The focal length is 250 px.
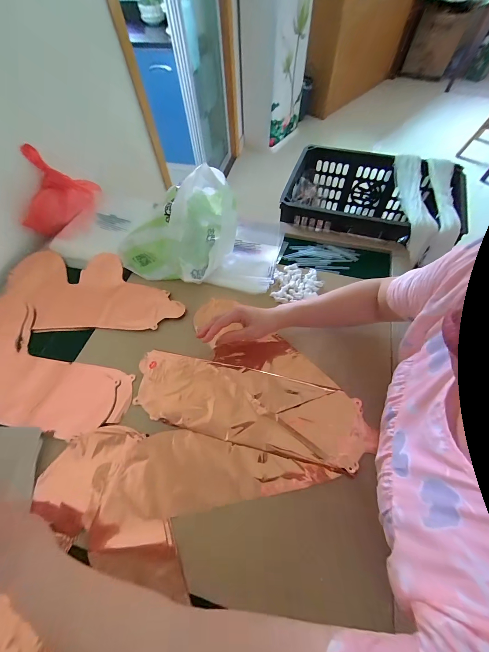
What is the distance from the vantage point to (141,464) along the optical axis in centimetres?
40.0

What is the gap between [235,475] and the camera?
1.311 ft

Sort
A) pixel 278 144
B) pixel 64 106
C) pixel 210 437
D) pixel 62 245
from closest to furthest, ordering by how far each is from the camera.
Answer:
pixel 210 437 → pixel 62 245 → pixel 64 106 → pixel 278 144

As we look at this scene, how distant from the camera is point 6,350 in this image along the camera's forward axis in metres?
0.520

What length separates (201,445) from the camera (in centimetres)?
41.7

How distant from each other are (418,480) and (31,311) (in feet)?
2.437

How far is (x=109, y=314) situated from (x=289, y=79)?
2.455 m

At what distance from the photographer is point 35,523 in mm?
358

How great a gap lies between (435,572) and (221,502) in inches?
11.21

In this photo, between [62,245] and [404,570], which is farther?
[62,245]

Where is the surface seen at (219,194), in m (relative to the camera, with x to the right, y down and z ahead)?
(-0.059, -0.313, 0.606)

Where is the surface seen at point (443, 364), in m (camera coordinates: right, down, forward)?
(0.220, 0.042, 0.281)

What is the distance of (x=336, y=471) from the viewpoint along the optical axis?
1.282 feet

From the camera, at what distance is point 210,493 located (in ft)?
1.269

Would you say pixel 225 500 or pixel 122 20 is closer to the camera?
pixel 225 500

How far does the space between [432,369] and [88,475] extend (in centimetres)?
50.3

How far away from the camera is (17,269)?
62.2cm

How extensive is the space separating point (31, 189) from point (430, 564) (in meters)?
0.968

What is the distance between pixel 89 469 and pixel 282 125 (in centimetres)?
274.3

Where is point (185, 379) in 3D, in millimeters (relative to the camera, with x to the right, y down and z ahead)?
(-107, 97, 463)

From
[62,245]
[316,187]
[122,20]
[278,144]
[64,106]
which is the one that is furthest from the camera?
[278,144]

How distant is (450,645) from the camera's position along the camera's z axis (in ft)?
0.444

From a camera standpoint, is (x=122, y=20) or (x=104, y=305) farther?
(x=122, y=20)
